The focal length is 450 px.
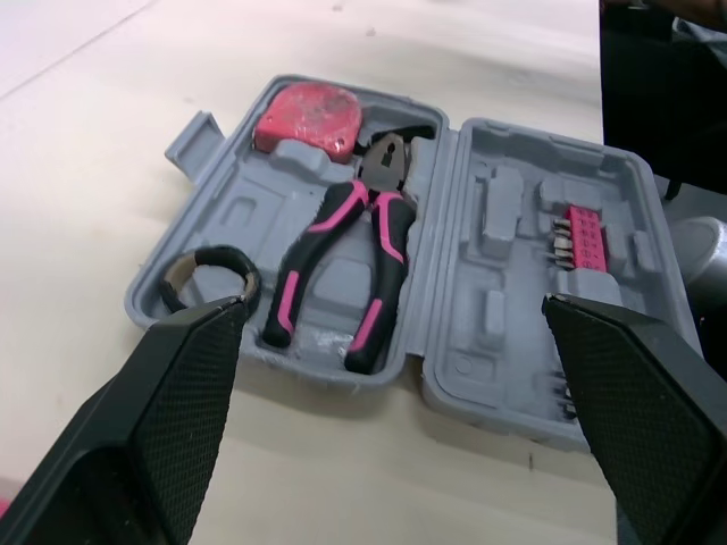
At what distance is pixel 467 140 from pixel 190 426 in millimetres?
247

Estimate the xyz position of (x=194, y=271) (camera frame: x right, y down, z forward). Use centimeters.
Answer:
(-7.7, 0.0, 20.6)

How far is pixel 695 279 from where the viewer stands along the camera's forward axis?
33.8 cm

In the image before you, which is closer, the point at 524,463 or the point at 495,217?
the point at 524,463

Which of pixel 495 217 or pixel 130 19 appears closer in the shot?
pixel 495 217

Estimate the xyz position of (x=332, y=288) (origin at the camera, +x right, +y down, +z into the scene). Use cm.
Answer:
(-1.4, 0.8, 21.0)

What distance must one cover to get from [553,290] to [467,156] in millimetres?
95

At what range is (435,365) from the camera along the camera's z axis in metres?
0.179

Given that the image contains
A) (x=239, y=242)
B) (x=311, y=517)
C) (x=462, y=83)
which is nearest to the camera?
(x=311, y=517)

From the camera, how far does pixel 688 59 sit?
78.1 cm

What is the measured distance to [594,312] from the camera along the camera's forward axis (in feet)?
0.270

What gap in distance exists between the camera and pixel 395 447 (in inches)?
7.27

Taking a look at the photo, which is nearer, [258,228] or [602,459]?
[602,459]

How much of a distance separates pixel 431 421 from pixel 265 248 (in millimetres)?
110

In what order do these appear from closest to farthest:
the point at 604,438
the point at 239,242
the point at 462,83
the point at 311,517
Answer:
the point at 604,438 < the point at 311,517 < the point at 239,242 < the point at 462,83

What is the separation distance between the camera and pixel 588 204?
0.827 ft

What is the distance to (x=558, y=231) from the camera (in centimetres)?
24.4

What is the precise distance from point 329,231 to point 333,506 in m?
0.120

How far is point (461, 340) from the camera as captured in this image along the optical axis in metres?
0.202

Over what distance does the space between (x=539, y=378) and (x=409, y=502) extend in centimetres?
7.8

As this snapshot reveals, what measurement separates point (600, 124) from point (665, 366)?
1.096 feet

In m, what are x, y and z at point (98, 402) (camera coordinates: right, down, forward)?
(-0.036, 0.018, 0.060)

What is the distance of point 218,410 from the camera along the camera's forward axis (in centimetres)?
8.4
